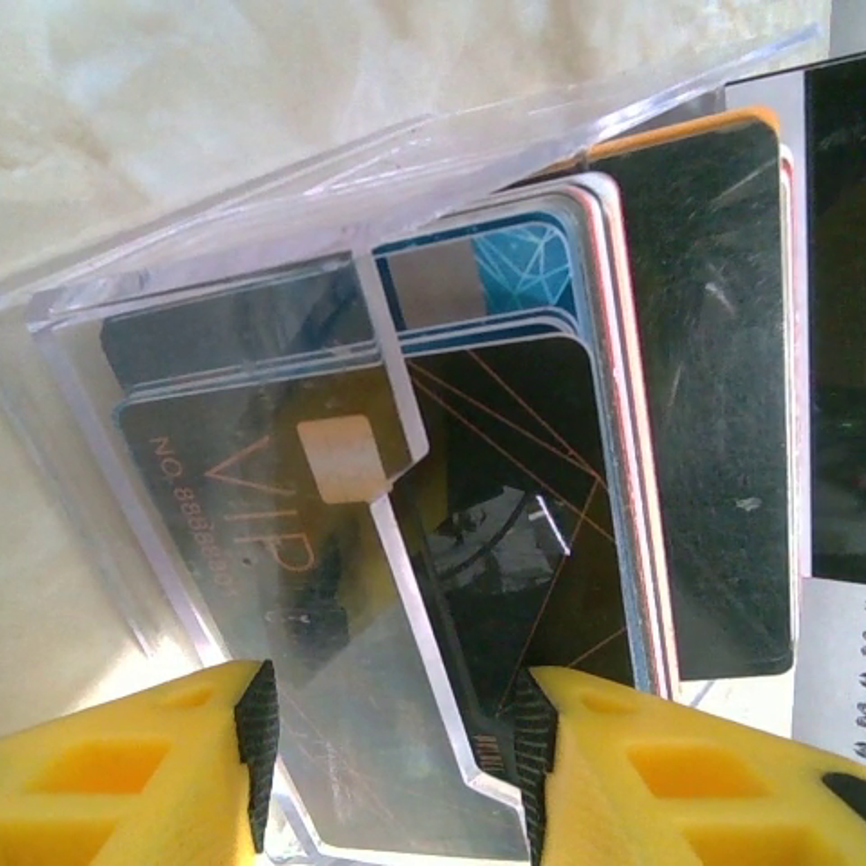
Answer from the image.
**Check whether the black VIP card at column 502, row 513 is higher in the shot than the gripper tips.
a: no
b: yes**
b: yes

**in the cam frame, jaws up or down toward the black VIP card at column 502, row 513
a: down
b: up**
b: up

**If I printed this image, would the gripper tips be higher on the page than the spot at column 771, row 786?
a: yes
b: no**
a: yes

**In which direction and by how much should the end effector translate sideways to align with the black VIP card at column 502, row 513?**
1.1 centimetres to the right.

